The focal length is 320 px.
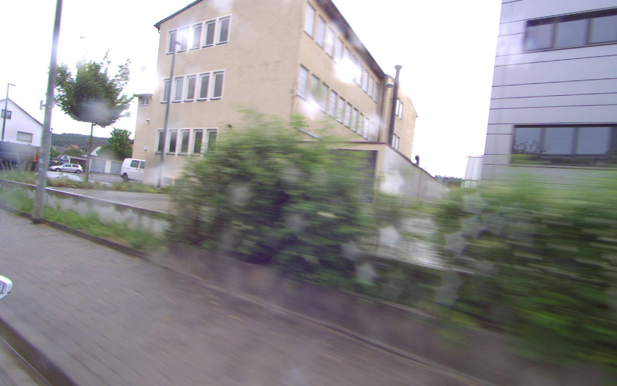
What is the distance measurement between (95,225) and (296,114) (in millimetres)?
5428

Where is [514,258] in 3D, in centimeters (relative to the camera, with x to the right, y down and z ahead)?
(160, 43, 249)

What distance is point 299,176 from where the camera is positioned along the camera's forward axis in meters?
3.63

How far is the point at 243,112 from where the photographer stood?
12.8 ft

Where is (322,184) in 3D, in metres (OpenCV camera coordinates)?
(0.14, -0.19, 3.55)

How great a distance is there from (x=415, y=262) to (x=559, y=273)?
1165 millimetres

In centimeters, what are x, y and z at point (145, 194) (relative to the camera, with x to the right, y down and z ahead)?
(-595, -24, 1148)

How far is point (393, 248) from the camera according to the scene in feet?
11.2

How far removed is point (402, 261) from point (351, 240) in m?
0.58

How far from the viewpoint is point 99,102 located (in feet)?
39.7

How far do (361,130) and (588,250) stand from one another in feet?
6.74

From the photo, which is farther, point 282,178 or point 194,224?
point 194,224

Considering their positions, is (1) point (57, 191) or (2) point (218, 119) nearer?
(1) point (57, 191)

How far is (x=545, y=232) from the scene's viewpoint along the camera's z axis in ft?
8.14

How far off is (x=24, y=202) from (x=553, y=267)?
11.0 m

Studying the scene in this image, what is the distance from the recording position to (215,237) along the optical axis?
4.51 metres

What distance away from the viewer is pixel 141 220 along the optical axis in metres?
6.24

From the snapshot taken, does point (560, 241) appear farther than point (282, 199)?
No

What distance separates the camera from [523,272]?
8.18 ft

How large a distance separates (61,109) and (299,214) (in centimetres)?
1265

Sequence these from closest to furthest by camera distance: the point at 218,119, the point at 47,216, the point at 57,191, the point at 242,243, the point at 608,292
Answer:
the point at 608,292
the point at 242,243
the point at 47,216
the point at 57,191
the point at 218,119

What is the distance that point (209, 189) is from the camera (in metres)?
4.42

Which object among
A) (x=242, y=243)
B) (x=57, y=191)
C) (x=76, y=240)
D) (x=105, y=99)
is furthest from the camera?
(x=105, y=99)
